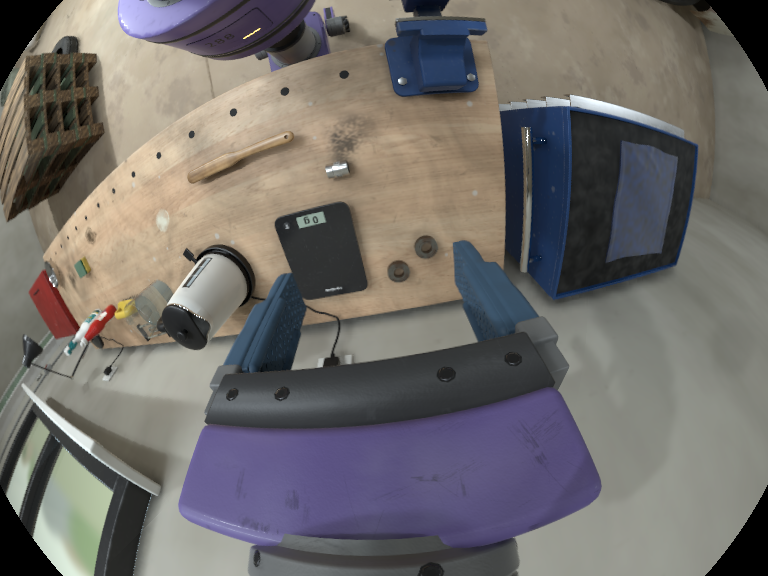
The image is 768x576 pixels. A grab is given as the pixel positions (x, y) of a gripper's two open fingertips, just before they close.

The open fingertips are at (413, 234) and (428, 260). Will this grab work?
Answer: Yes

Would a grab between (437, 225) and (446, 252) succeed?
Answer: No

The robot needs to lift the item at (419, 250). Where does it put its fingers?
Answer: [[410, 252], [440, 239]]

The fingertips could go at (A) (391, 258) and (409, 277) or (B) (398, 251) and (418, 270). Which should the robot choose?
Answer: A

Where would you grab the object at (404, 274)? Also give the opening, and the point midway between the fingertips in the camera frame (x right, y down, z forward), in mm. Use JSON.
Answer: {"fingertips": [[382, 272], [414, 266]], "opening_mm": 76, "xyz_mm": [34, -43, 604]}

